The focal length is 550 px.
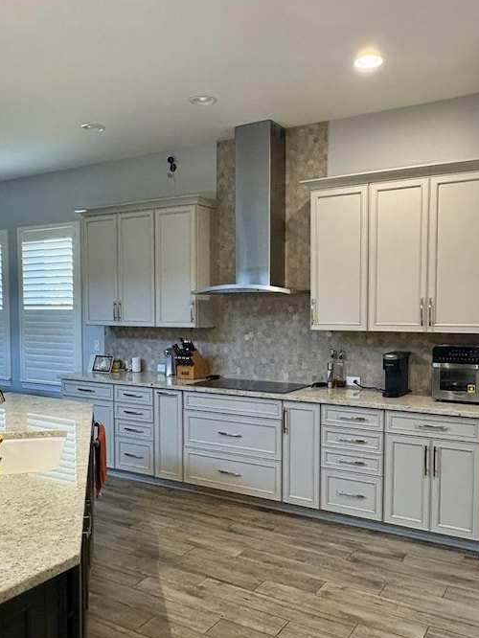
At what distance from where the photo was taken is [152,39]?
3087 millimetres

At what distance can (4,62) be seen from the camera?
3.38m

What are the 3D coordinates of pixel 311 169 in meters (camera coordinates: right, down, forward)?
(0.58, -1.21, 4.49)

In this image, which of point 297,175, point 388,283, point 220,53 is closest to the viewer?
point 220,53

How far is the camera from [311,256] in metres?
4.15

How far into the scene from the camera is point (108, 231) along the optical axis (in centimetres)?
527

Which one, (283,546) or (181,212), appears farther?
(181,212)

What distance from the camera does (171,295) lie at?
193 inches

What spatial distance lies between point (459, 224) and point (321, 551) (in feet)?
7.38

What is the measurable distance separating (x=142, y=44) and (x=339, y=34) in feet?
3.57

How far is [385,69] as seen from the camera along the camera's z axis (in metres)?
3.44

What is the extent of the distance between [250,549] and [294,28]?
118 inches

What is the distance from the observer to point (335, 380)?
432 centimetres

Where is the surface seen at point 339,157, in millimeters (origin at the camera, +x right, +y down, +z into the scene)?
(787, -1265, 4380)

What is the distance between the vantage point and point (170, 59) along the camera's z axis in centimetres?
333

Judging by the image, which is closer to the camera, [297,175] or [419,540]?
[419,540]

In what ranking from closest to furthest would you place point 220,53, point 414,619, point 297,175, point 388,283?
1. point 414,619
2. point 220,53
3. point 388,283
4. point 297,175

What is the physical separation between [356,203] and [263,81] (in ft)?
3.38

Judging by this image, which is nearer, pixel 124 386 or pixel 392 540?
pixel 392 540

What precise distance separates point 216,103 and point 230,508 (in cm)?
298

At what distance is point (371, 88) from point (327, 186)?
0.70m

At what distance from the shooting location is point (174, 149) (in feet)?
17.2

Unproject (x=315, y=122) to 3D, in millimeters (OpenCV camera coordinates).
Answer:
(605, -1560, 4438)
